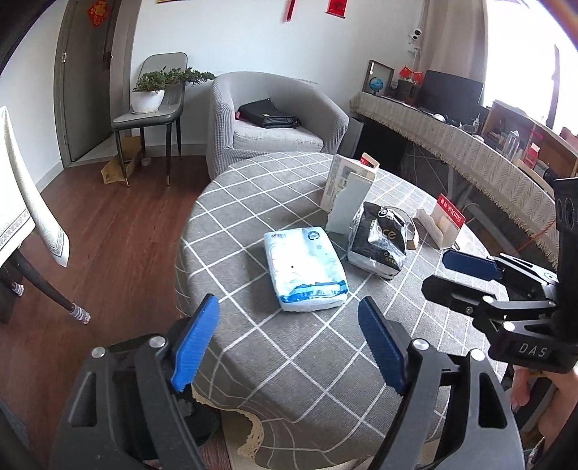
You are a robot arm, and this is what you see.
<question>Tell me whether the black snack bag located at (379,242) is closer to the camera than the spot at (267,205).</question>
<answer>yes</answer>
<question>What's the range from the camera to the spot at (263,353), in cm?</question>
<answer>around 13.1 centimetres</answer>
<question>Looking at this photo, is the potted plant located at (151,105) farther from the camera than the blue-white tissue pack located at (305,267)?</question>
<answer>yes</answer>
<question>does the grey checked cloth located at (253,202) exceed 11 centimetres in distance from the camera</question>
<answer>yes</answer>
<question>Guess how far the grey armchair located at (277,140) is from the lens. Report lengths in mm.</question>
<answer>around 1000 millimetres</answer>
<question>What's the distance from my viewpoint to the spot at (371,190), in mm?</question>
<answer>around 349 millimetres</answer>
